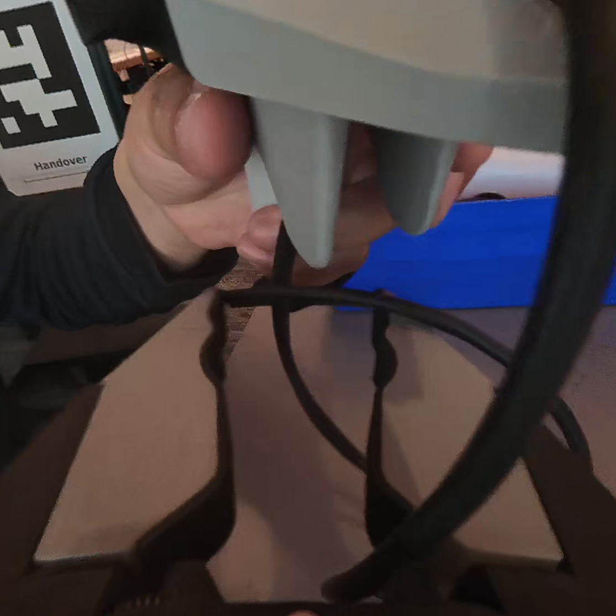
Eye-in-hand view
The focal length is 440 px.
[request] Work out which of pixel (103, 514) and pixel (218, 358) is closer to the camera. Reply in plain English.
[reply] Pixel (103, 514), I think.
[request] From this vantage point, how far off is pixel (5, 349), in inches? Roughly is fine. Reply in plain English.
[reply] Looks like 24 inches.
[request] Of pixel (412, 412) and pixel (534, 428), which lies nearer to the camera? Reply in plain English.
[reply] It looks like pixel (534, 428) is nearer.
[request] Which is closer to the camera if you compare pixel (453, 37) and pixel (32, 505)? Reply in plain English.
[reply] Pixel (453, 37) is nearer.
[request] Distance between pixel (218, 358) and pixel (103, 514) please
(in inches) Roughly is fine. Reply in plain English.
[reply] approx 2 inches
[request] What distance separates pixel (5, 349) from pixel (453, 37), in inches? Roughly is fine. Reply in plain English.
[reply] Approximately 28 inches.
